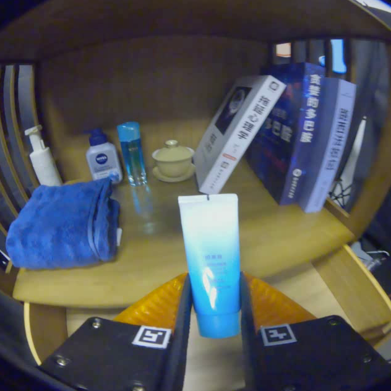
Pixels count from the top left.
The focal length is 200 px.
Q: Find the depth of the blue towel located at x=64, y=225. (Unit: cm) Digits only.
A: 21.6
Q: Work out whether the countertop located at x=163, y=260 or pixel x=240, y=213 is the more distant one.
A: pixel x=240, y=213
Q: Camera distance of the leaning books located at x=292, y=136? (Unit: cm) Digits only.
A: 26.5
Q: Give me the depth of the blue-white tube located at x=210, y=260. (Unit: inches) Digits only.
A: 4.7
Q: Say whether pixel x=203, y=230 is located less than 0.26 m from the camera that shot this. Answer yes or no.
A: Yes
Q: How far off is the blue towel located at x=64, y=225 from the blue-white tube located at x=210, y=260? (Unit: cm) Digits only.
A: 20.1
